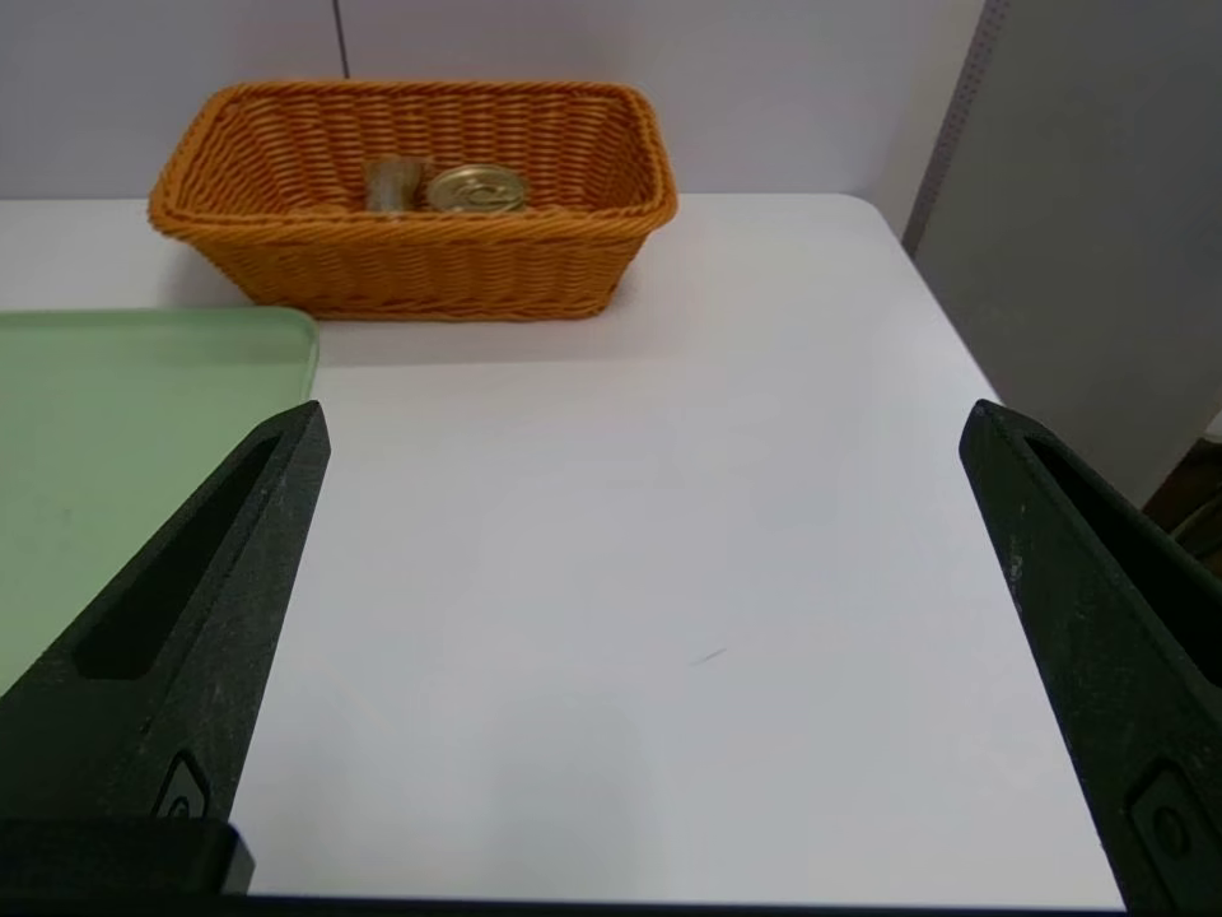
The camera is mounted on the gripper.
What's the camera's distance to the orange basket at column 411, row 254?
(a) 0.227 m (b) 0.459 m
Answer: (b) 0.459 m
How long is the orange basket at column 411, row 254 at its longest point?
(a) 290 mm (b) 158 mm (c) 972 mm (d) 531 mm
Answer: (a) 290 mm
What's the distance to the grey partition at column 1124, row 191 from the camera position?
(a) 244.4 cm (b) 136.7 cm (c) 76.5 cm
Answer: (c) 76.5 cm
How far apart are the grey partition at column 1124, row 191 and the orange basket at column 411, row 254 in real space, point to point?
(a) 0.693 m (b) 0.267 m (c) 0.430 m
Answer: (a) 0.693 m
